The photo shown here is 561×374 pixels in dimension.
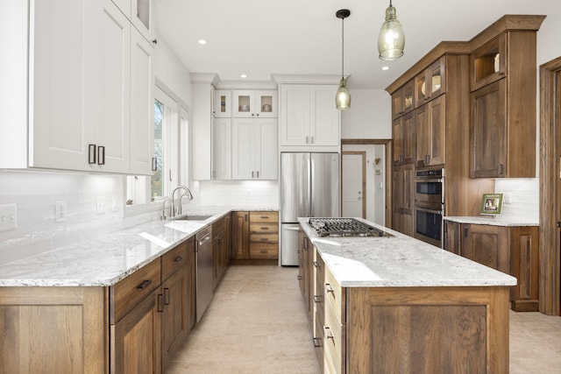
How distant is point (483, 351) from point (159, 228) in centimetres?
234

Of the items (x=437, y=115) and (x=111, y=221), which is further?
(x=437, y=115)

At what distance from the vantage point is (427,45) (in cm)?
375

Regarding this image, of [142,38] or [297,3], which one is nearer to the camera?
[142,38]

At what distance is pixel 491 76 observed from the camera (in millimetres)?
3367

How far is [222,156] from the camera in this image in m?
5.16

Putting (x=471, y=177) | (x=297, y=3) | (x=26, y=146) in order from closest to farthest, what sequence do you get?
(x=26, y=146) → (x=297, y=3) → (x=471, y=177)

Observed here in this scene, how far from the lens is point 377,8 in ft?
9.54

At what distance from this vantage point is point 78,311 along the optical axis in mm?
1239

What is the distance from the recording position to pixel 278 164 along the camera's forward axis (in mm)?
4863

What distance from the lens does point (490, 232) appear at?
3.20 metres

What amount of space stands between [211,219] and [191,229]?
0.75 meters

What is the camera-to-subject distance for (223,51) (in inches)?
154

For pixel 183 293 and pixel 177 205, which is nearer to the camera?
pixel 183 293

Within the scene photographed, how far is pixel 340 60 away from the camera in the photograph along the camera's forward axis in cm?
418

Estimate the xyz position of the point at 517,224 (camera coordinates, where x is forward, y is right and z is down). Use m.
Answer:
(3.05, 2.27, 0.36)

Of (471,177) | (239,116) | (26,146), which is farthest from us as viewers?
(239,116)

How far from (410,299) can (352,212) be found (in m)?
5.58

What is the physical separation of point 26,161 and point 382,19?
3.13 meters

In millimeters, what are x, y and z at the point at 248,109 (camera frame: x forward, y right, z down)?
(5207, -523, -1276)

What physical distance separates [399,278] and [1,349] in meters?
1.57

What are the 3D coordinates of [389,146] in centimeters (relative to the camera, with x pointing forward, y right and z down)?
(543, 186, -69)

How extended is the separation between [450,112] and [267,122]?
2.63 m
